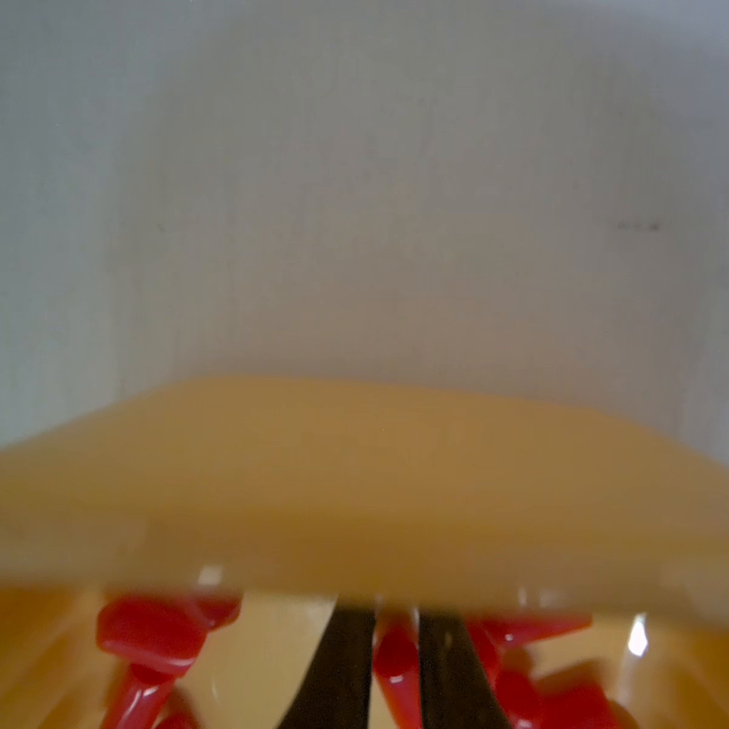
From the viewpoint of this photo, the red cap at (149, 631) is 9.4 cm away.
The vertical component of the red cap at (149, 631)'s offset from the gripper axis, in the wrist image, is 0.6 cm down.
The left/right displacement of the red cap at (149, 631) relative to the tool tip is 5.7 cm to the left.
